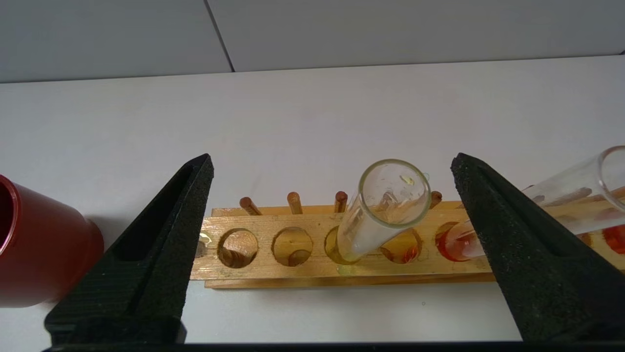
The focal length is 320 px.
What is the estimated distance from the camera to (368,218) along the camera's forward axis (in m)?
0.080

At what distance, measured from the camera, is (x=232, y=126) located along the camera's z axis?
31.9 cm

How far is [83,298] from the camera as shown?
0.222ft

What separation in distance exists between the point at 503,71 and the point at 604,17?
8.5 cm

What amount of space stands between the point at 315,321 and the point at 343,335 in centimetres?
2.3

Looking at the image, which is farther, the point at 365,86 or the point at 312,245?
the point at 365,86

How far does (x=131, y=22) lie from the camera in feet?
0.926

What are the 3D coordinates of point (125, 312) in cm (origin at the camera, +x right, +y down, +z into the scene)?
(-3.8, 2.9, 6.5)

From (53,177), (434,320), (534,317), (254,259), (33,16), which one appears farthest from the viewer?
(53,177)

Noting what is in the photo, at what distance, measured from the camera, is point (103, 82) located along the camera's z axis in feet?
1.156

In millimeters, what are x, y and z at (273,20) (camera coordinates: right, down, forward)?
(-32, -138, 283)

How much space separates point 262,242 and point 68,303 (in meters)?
0.114

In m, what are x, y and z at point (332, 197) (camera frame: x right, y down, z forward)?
(0.020, 0.021, 0.281)

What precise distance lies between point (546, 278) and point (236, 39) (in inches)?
11.96

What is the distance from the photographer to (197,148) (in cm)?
31.0

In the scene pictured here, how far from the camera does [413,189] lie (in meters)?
0.083

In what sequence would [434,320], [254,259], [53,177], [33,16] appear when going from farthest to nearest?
1. [53,177]
2. [33,16]
3. [434,320]
4. [254,259]

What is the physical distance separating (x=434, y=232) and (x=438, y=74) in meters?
0.218

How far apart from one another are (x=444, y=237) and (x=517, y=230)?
0.090m

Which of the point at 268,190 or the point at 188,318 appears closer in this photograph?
the point at 188,318

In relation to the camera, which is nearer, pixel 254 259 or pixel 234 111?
pixel 254 259

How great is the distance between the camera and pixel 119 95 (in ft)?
1.128

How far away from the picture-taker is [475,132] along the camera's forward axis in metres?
0.301
